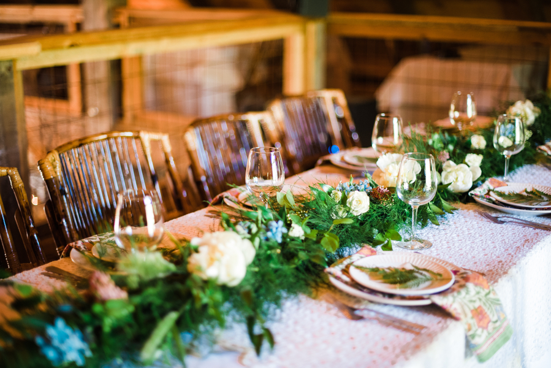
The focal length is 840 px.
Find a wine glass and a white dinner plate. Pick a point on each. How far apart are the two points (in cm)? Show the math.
Wine glass: at (415, 190), depth ~ 185.7 cm
White dinner plate: at (388, 296), depth ~ 166.1 cm
Offset in the image plane ~ 22.6 cm
Depth offset = 185.7 - 166.1 = 19.6 cm
Total distance = sqrt(offset in the image plane**2 + depth offset**2) = sqrt(22.6**2 + 19.6**2) = 29.9 cm
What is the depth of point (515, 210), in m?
2.17
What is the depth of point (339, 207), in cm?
193.8
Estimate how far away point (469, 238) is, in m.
2.01
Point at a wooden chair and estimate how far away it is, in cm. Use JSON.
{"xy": [103, 178], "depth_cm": 246.2}
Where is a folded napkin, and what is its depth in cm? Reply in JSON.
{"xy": [459, 305], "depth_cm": 164.4}
